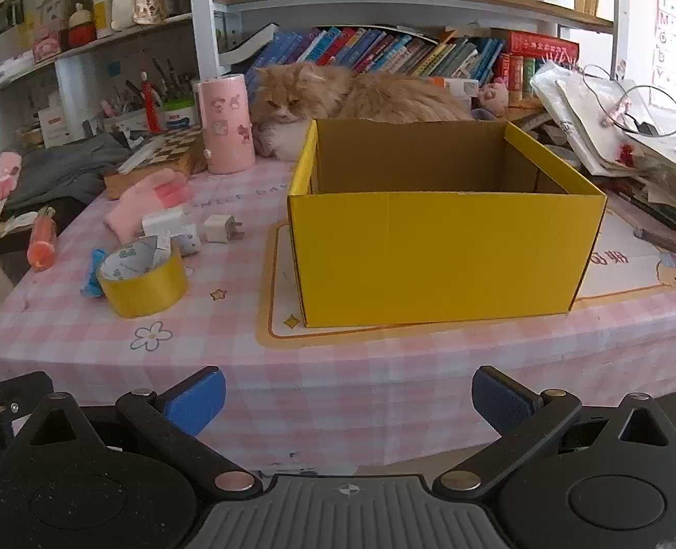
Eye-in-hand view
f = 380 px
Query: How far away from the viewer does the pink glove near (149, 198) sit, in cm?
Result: It's 45cm away.
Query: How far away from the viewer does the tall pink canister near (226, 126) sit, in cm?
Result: It's 57cm away.
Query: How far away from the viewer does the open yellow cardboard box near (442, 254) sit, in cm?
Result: It's 27cm away.
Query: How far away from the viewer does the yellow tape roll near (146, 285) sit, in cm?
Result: It's 32cm away.
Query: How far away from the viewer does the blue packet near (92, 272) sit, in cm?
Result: It's 35cm away.
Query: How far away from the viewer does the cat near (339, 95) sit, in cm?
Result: It's 60cm away.
